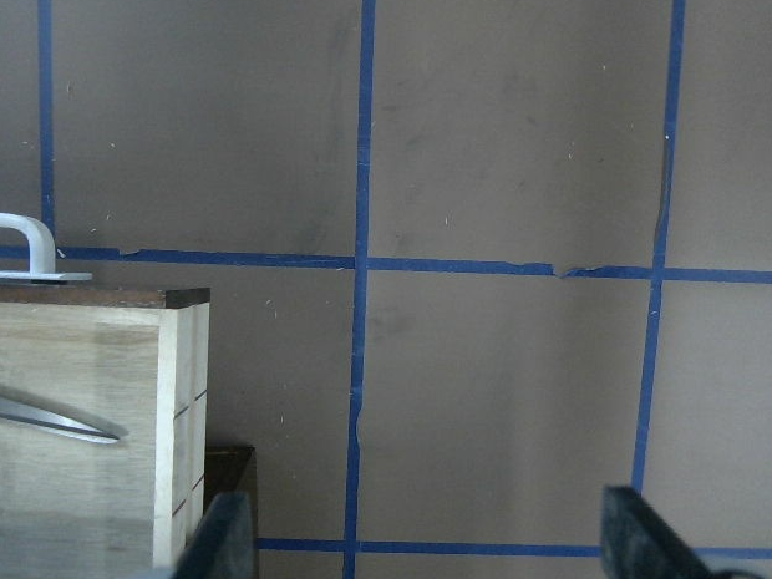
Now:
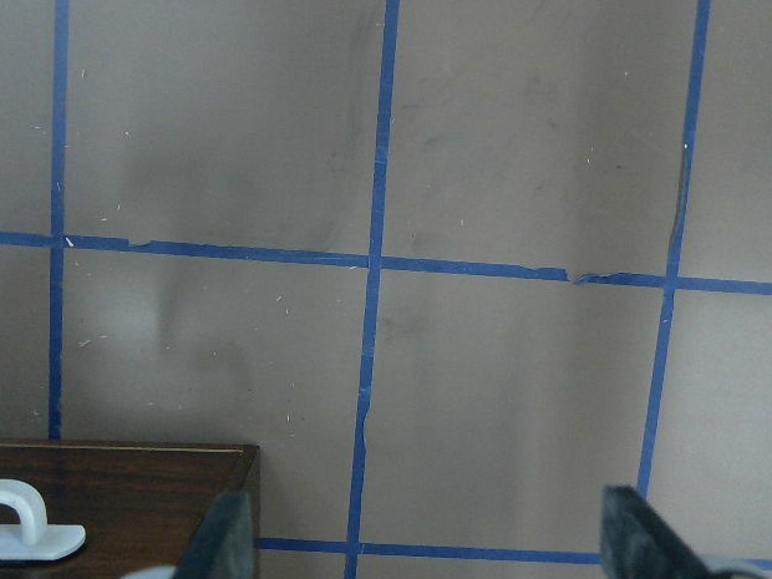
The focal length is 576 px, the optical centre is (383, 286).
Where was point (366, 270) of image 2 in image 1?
[353, 272]
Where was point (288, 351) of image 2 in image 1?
[279, 354]
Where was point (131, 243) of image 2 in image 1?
[121, 252]
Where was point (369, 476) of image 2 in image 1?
[363, 475]
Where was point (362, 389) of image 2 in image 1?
[354, 389]
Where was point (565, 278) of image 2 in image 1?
[552, 272]
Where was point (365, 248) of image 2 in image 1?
[351, 249]
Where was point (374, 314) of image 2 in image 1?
[362, 315]
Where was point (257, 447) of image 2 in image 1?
[252, 449]
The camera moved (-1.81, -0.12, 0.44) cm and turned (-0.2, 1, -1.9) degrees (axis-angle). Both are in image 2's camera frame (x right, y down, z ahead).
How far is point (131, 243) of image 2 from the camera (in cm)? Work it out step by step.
Match in image 1: (121, 252)
Lens distortion: small
Without the rotation = (121, 252) rotated by (0.2, -1, 1.9) degrees = (110, 241)
Disparity in x = 110 - 131 = -21 px
Pixels from centre = 110 - 383 = -273 px
Depth = (focal length · move right - pixels from centre · move ahead) / disparity = (576 · (-1.81) - (-273) · 0.44) / (-21) = (-1042.56 - (-120.12)) / (-21) = -922.44 / (-21) = 43.9 cm
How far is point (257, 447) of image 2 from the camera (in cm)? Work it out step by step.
Match in image 1: (252, 449)
Lens distortion: small
Without the rotation = (252, 449) rotated by (0.2, -1, 1.9) degrees = (236, 443)
Disparity in x = 236 - 257 = -21 px
Pixels from centre = 236 - 383 = -147 px
Depth = (focal length · move right - pixels from centre · move ahead) / disparity = (576 · (-1.81) - (-147) · 0.44) / (-21) = (-1042.56 - (-64.68)) / (-21) = -977.88 / (-21) = 46.6 cm
